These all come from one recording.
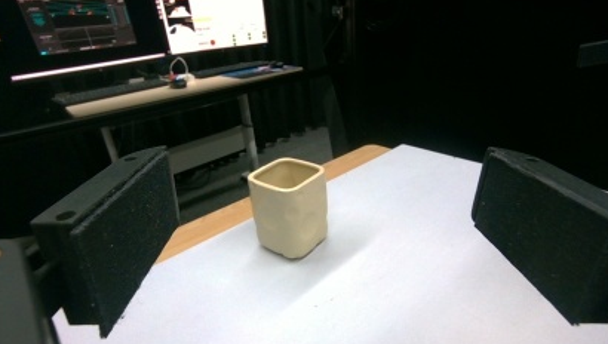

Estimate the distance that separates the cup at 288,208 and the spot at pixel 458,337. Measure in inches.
8.5 in
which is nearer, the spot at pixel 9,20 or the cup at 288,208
the cup at 288,208
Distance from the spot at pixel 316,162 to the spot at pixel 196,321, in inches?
78.7 in
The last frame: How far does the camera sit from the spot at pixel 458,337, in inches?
12.0 in
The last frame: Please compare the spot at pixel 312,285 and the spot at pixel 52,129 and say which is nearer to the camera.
the spot at pixel 312,285
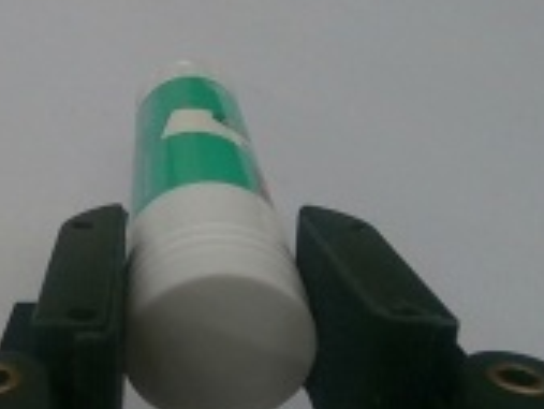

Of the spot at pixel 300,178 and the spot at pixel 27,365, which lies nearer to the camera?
the spot at pixel 27,365
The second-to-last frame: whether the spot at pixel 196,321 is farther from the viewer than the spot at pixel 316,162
nope
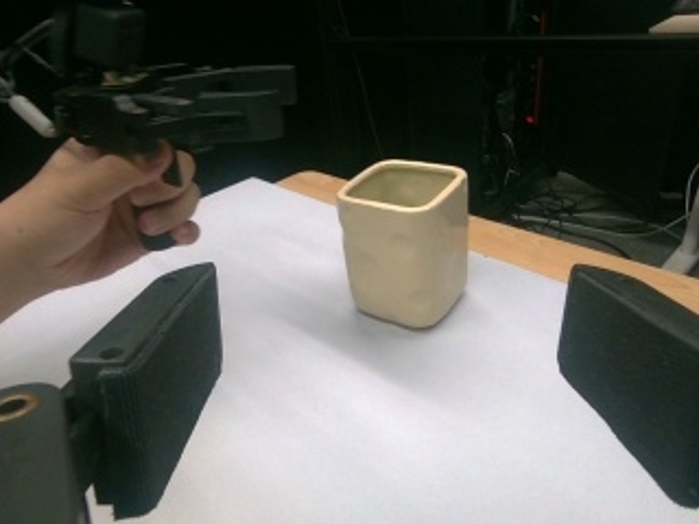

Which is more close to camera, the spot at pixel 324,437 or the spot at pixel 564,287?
the spot at pixel 324,437
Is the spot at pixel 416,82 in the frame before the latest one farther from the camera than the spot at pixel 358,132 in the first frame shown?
nope
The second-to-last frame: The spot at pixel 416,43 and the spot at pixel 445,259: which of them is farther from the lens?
the spot at pixel 416,43
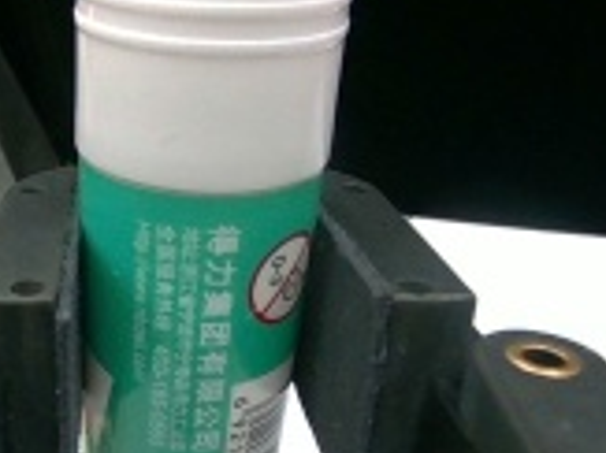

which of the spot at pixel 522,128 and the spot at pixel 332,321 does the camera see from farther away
the spot at pixel 522,128
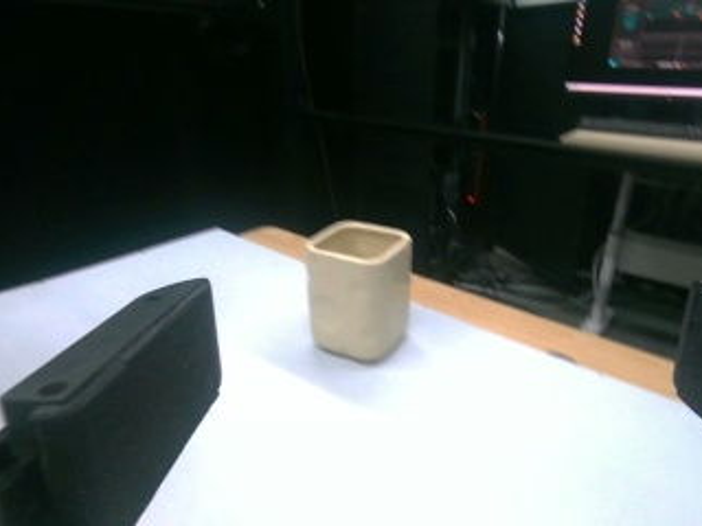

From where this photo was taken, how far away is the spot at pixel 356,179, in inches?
82.6 in
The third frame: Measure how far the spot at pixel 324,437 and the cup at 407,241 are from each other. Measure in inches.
5.5 in
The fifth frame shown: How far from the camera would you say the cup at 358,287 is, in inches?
16.3 in
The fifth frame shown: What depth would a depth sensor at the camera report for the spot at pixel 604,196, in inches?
69.7 in
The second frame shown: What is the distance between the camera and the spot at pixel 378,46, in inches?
11.7 in
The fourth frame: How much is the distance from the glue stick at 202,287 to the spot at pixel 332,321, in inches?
0.6 in
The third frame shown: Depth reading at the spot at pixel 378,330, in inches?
15.0 in
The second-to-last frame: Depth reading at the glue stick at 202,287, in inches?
3.5 in
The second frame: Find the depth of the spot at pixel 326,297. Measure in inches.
3.4 in
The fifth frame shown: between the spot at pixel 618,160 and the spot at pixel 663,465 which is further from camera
the spot at pixel 618,160
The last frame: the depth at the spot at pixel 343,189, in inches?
80.0 in
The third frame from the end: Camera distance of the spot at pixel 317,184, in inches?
28.1 in
